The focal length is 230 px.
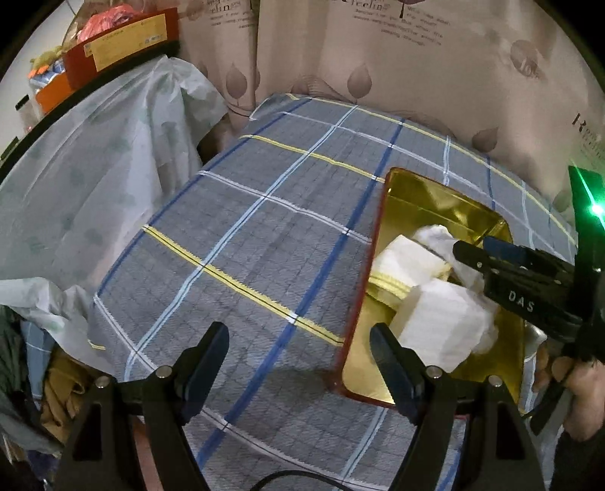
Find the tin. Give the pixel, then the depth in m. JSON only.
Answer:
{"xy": [403, 217], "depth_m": 0.253}

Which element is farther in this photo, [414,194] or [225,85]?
[225,85]

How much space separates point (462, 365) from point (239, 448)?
0.21 metres

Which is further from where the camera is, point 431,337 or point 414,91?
point 414,91

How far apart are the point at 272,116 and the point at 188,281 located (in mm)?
351

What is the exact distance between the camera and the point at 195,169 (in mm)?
702

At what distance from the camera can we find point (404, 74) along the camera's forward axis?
0.30m

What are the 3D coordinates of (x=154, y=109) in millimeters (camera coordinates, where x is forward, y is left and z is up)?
(453, 403, 422)

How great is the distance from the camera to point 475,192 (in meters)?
0.29

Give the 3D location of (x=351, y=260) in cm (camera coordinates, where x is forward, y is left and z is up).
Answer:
(22.4, -5.2, 0.0)

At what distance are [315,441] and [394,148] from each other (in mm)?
409

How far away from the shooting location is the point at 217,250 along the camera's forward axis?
0.23 meters

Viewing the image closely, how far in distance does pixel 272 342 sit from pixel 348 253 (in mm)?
113

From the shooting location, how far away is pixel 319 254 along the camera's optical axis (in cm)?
22.6

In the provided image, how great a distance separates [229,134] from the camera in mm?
673

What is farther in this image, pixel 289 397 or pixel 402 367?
pixel 289 397

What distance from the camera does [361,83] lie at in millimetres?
372

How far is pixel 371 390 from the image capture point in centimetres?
16.1
